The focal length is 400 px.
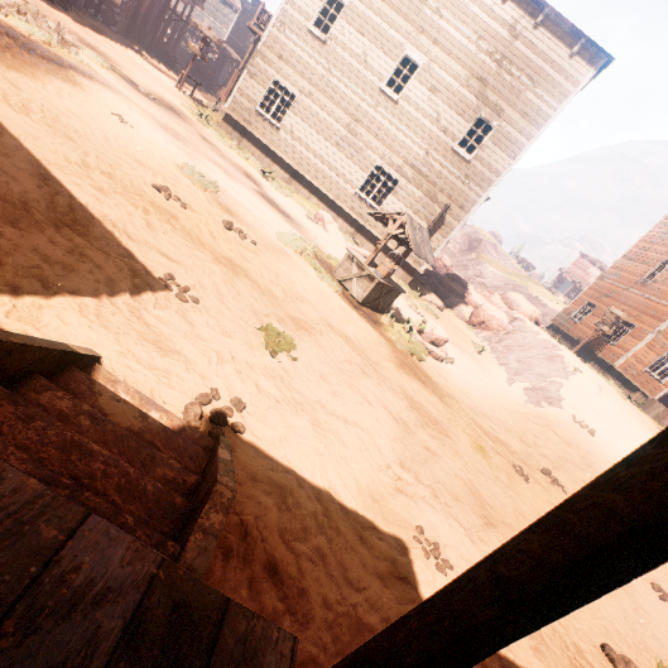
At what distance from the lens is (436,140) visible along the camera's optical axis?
18.0 m

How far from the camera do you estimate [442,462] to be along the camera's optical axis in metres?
5.67

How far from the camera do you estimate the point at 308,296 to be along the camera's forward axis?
25.5ft

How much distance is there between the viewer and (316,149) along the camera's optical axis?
19.0m

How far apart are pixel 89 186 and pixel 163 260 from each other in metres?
1.55

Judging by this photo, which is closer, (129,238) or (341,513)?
(341,513)

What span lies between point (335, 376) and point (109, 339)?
3.05m

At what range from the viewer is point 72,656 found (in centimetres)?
89

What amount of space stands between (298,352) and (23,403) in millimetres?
3828

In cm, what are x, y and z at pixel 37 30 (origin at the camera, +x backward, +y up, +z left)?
(-979, 722, 712)

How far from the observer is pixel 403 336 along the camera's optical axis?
35.3 feet

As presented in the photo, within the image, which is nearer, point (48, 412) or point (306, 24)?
point (48, 412)

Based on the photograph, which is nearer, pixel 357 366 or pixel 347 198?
pixel 357 366

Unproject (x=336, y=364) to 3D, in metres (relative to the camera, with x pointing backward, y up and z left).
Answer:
(-6.01, -0.47, -0.03)

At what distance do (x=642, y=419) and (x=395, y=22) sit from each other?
19.6 meters

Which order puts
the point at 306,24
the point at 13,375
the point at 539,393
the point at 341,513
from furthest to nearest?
the point at 306,24
the point at 539,393
the point at 341,513
the point at 13,375

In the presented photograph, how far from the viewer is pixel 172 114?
576 inches

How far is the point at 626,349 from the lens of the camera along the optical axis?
899 inches

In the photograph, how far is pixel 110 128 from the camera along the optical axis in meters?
7.98

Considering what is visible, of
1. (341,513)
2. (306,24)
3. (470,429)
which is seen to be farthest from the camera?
(306,24)

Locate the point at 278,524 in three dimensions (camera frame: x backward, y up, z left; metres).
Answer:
(-2.85, -1.39, 0.41)

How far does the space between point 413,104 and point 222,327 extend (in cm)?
1706

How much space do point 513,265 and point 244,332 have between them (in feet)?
210
